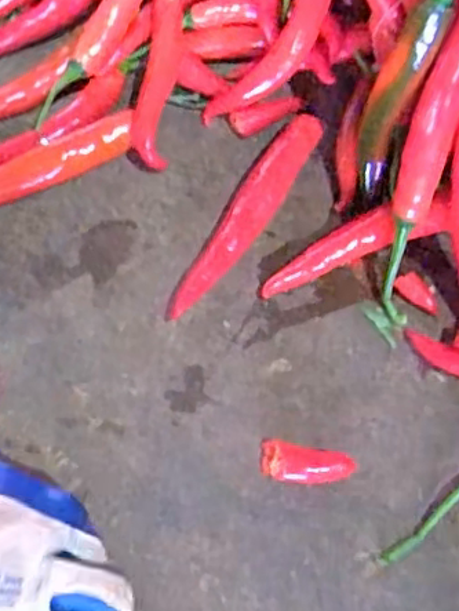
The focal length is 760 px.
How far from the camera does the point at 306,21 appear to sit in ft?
1.43

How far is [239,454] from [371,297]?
111 millimetres

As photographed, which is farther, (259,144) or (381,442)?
(259,144)

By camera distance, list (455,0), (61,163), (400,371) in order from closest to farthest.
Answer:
(455,0), (400,371), (61,163)

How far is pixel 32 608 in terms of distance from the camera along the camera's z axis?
0.26 meters

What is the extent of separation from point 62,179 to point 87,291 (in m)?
0.07

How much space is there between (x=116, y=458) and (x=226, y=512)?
0.06 m

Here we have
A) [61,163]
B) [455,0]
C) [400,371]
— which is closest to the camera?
[455,0]

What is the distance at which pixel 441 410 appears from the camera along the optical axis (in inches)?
14.68

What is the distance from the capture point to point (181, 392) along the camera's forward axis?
38.0 centimetres

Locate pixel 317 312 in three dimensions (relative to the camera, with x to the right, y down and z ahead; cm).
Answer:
(4.6, 0.3, 40.0)

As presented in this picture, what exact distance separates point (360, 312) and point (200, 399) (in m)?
0.10

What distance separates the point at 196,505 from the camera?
13.98 inches

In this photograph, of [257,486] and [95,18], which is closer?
[257,486]

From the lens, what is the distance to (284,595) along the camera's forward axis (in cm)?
33.5

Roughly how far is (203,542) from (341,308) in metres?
0.14

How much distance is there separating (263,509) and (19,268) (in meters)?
0.18

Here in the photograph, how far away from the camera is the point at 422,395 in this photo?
377mm

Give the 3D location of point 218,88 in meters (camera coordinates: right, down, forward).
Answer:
(-0.007, -0.131, 0.457)

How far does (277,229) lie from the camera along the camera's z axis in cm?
42.5

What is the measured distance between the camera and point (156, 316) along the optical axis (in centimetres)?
39.6

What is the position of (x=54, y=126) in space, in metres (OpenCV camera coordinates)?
(-0.100, -0.103, 0.436)

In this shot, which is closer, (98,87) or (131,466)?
(131,466)
